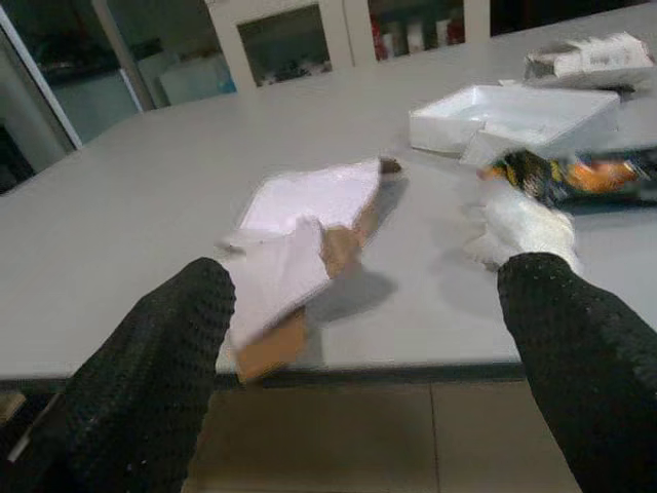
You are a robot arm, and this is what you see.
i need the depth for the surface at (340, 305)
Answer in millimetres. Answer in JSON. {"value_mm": 251}
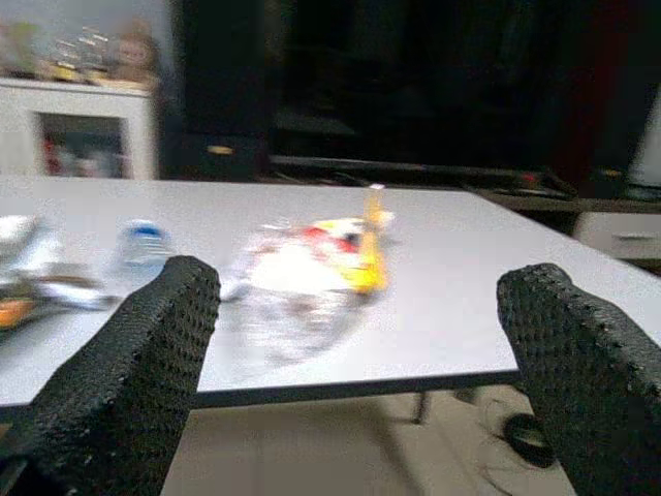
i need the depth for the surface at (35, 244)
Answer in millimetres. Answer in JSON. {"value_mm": 424}
